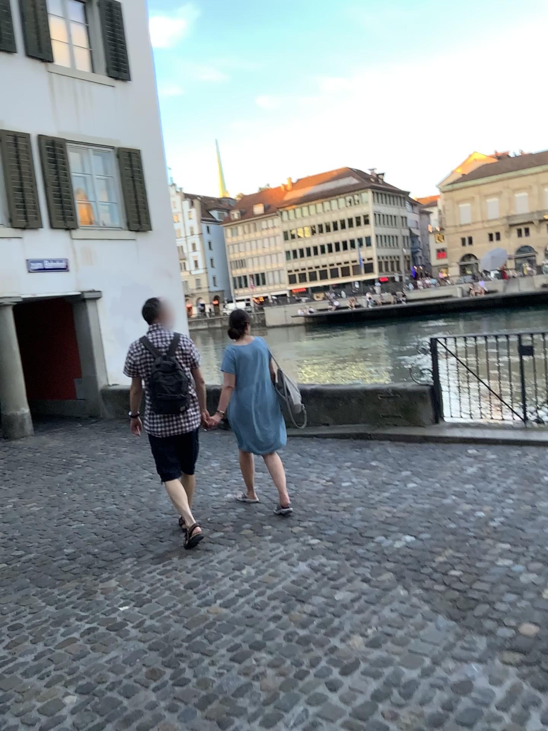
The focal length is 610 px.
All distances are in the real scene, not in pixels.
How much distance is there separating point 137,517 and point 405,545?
217 centimetres

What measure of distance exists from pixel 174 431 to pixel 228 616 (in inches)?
56.4

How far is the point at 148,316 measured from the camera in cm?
417

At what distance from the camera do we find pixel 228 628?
2.94m

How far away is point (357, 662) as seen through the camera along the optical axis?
254 cm

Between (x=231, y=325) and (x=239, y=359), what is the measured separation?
0.28 metres

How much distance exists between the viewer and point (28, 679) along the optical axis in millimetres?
2652

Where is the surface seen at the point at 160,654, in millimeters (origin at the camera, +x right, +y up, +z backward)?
(-513, -1346, -2768)

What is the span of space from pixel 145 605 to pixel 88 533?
1.38m

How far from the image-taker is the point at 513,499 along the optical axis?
4.43 m

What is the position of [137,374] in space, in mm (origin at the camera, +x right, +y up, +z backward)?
(-919, -112, -4125)

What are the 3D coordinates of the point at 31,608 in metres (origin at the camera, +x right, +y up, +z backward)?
(-1.33, -1.38, -3.37)

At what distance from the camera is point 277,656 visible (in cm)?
264

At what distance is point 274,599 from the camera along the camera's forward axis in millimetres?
3201

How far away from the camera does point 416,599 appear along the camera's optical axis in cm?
303

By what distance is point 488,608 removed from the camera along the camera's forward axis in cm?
288

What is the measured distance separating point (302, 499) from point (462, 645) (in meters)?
2.38
